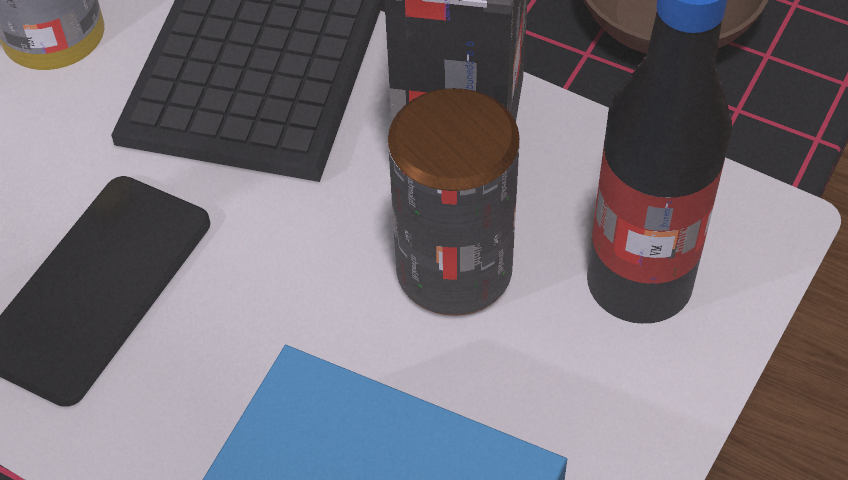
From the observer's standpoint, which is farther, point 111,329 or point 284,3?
point 284,3

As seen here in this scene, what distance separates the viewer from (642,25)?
0.911 metres

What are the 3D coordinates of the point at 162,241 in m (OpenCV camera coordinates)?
(-0.150, 0.001, 0.813)

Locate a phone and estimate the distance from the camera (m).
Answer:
(96, 288), 0.795 m

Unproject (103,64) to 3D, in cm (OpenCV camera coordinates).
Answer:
(-20.4, -11.2, 90.5)

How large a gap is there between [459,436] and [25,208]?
1.063 feet

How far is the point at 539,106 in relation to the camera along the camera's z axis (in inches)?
34.56

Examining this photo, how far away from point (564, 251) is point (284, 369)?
0.200 metres

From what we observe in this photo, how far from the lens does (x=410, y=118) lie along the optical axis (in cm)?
71.4

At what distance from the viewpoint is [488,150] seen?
0.701m

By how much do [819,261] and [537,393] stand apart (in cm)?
18.4

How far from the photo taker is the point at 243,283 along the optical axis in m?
0.805

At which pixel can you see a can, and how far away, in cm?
(454, 199), 69.9 cm

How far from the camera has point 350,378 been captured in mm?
689

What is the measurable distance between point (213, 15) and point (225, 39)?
0.022 metres

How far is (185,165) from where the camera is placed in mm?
856

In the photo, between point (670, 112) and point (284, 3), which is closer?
point (670, 112)

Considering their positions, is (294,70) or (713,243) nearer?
(713,243)

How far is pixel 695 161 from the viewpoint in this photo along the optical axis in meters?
0.672
